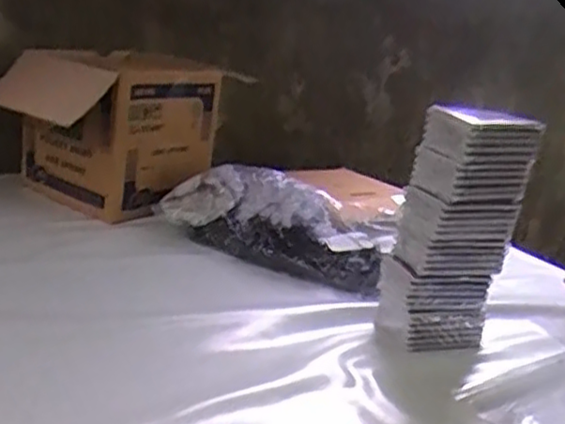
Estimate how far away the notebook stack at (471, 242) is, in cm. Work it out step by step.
Opposite edges: (490, 110), (416, 351)
Physical size ≈ 36.6 cm
Size in the image = sqrt((490 - 416)^2 + (351 - 110)^2) = 252 px
Focal length ≈ 680 px
Distance = focal length * physical size / size in the image = 680 * 36.6 / 252 = 98.8 cm
